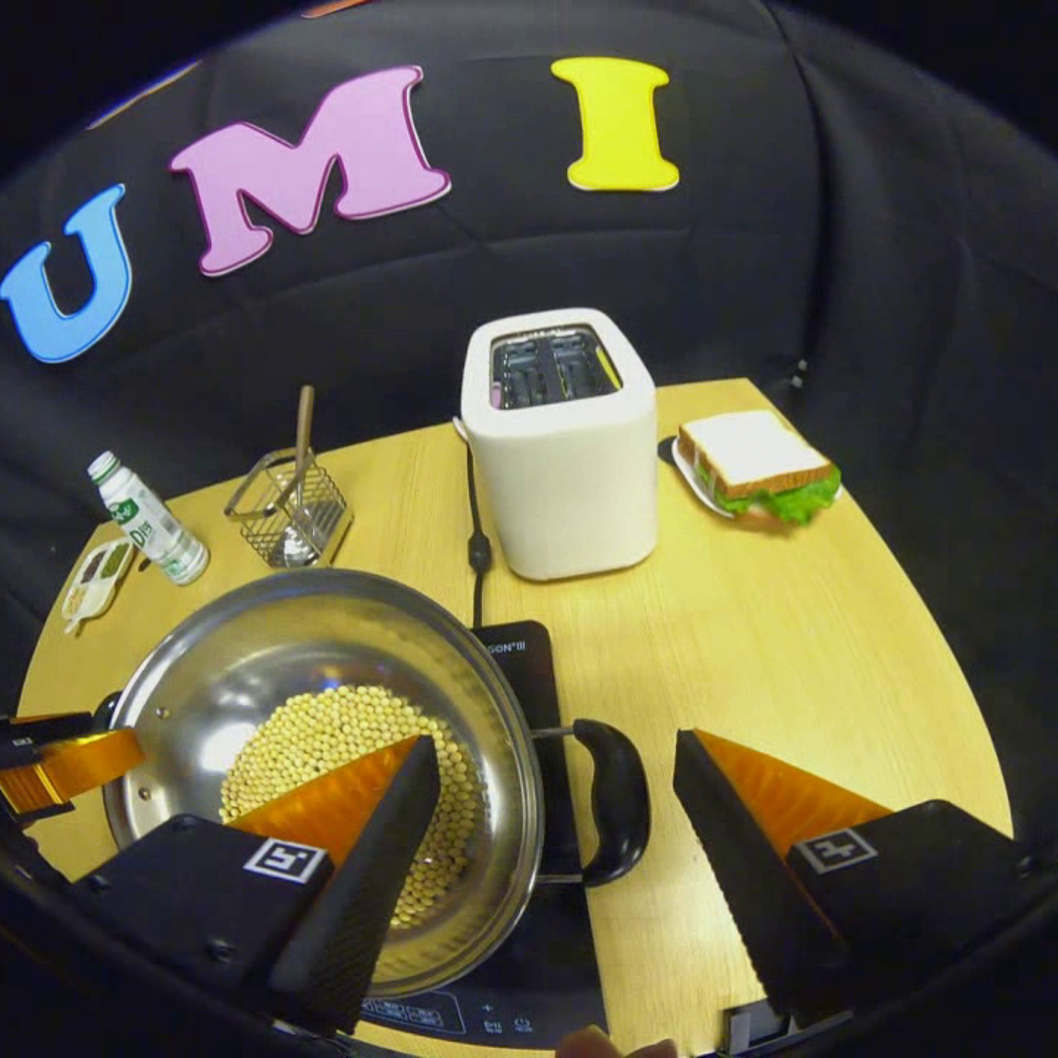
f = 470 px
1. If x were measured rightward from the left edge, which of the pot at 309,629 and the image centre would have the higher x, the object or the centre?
The centre
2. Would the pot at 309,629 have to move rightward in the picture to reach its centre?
Yes
